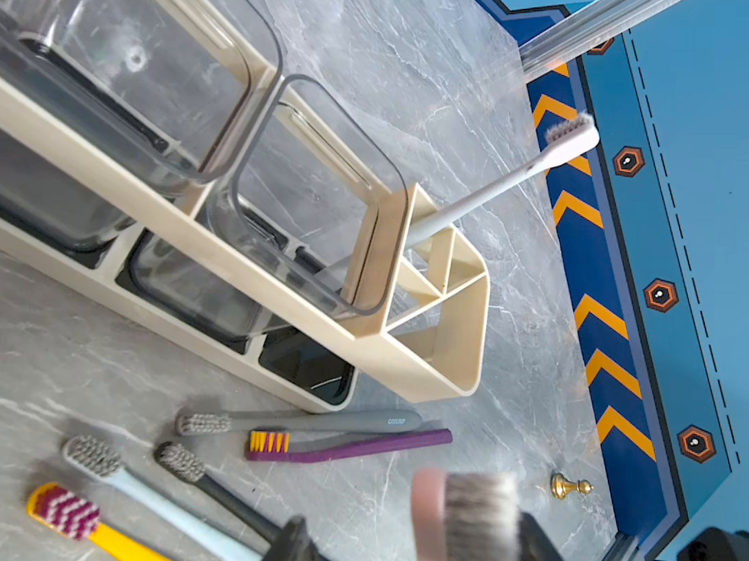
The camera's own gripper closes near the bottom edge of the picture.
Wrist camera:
Checking alignment with the cream caddy seen at (169,208): does the arm go left or right? Left
The white toothbrush seen at (498,188) sideways from the fingers: how far? Right 1.6 inches
With 2.7 inches more along my pointing direction, would I still be short of the white toothbrush seen at (498,188)? Yes
From where this photo was taken, how far away is the cream caddy seen at (169,208)? 5.7 inches
